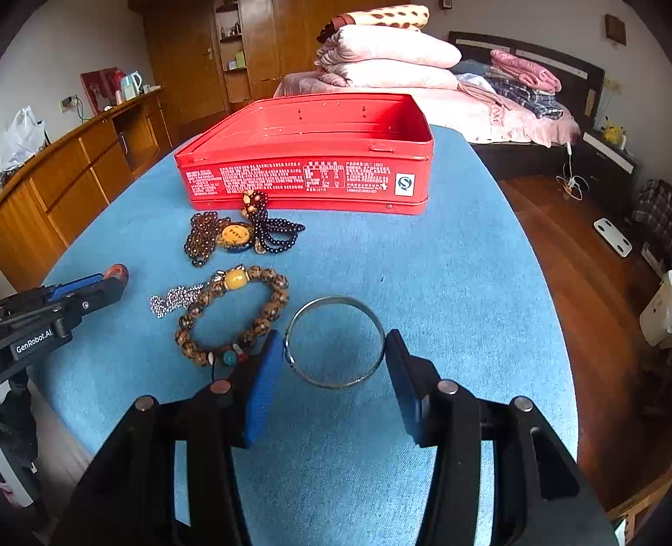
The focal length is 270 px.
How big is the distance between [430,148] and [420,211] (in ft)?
0.191

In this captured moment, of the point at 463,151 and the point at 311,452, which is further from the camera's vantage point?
the point at 463,151

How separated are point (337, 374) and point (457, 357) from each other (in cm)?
6.7

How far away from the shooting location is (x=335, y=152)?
189 millimetres

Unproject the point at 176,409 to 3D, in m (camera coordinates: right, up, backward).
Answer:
(-0.050, -0.043, -0.065)

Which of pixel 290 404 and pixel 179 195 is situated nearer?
pixel 290 404

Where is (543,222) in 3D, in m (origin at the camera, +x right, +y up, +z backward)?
(1.019, 0.245, -1.002)

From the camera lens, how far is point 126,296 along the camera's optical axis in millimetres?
178

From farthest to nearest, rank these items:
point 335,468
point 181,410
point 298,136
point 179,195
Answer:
point 298,136 > point 179,195 > point 335,468 > point 181,410

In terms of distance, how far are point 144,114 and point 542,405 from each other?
2.174 meters

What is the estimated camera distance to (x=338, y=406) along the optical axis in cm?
12.0

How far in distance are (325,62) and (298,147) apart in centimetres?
125.1

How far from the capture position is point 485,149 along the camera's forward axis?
1042mm

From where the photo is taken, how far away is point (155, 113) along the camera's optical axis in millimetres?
1433

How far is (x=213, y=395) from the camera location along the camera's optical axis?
0.228 feet

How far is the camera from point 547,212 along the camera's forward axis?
1.058 m

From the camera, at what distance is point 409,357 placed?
0.092 meters

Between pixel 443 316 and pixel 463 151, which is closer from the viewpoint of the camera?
pixel 443 316

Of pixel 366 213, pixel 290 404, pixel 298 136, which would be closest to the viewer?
pixel 290 404

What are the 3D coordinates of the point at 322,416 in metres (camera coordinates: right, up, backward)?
(-0.007, -0.070, -0.118)

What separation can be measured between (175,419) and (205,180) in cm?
22.6

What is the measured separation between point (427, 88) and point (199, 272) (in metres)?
1.319

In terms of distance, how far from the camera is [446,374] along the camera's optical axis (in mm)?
127
